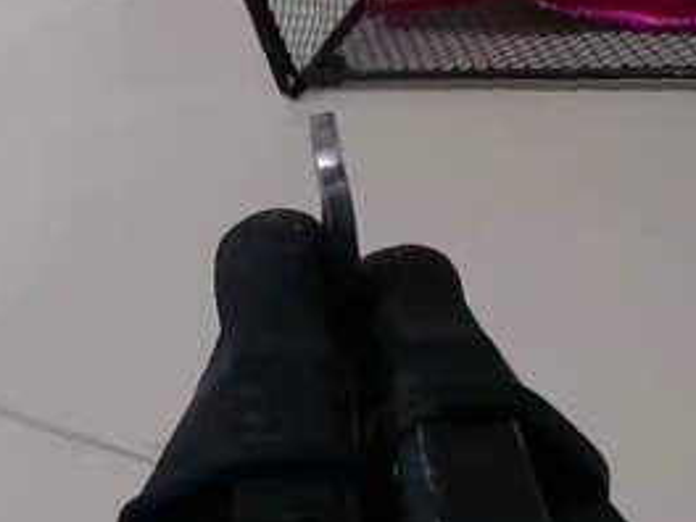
Q1. Work out how far the point at (x=407, y=367) is from the camera's viewpoint. Roughly is fine.
A1. Around 77 mm

Q2. 200 mm — is the point at (x=499, y=388) closer than that to the camera? Write 1 for yes and 0 for no.
A2. 1

Q3. Guess how far the point at (x=605, y=170) is from the lens. Roughly is fine.
A3. Around 298 mm

Q4. Quick one: depth of the point at (x=362, y=262)? Roughly is fine.
A4. Around 98 mm

Q5. Which is the more distant of the point at (x=404, y=117) and the point at (x=425, y=344)?
A5. The point at (x=404, y=117)

